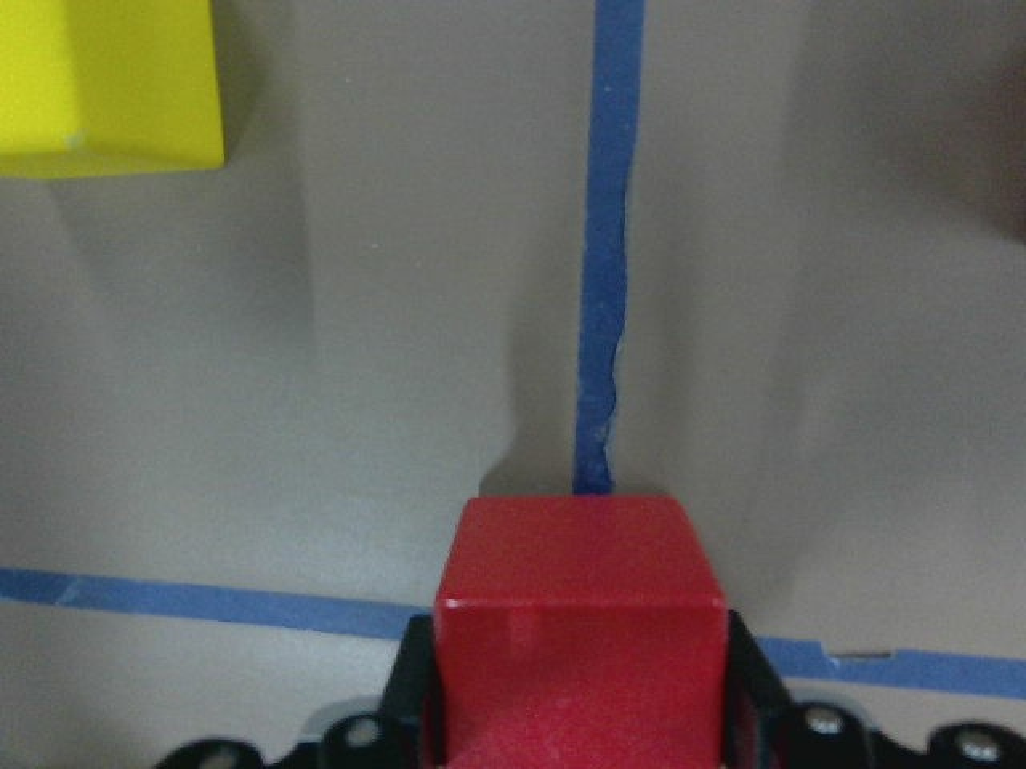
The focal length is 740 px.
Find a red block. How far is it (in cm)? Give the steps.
Position in the image: (582, 609)
Endpoints: (436, 632), (727, 632)
Apparent size = 727 - 436 = 291 px
Actual size ≈ 5.0 cm
Distance = focal length * actual size / apparent size = 740 * 5.0 / 291 = 12.7 cm
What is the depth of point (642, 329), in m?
0.16
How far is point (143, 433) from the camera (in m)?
0.19
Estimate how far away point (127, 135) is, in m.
0.13
